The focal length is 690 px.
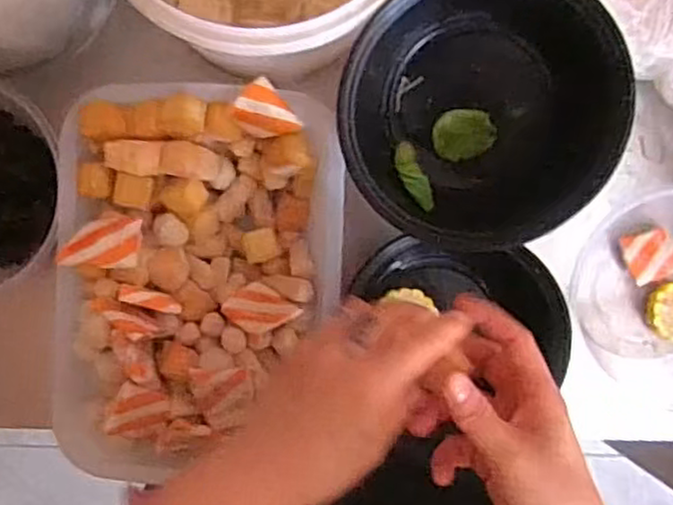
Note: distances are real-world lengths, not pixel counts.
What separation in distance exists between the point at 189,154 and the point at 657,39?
32.1 centimetres

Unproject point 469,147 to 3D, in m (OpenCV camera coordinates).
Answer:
(0.092, -0.073, 0.490)

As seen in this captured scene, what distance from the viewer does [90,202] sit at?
20.35 inches

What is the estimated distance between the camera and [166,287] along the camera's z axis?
0.520 meters

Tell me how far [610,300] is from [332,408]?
1.099 ft

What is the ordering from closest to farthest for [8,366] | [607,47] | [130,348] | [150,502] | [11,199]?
[150,502]
[607,47]
[130,348]
[11,199]
[8,366]

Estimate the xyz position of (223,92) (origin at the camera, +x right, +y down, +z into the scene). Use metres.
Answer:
(-0.086, -0.121, 0.523)

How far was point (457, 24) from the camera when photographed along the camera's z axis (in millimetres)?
466

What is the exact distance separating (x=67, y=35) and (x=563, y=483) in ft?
1.524

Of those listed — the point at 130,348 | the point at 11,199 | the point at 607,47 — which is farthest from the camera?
the point at 11,199

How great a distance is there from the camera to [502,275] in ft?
1.797

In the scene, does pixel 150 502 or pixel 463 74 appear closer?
pixel 150 502

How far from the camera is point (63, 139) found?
50.7 cm

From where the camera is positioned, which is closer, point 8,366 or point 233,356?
point 233,356

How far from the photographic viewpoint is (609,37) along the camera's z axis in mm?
404

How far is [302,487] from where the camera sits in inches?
14.37

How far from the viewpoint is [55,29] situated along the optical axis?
19.87 inches

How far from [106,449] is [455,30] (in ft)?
1.303

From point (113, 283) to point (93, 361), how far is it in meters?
0.061

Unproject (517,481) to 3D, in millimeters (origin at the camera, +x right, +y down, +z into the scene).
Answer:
(98, 125, 386)

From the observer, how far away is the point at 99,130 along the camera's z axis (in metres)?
0.500

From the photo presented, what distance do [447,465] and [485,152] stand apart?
8.30 inches

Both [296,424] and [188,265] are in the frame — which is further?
[188,265]
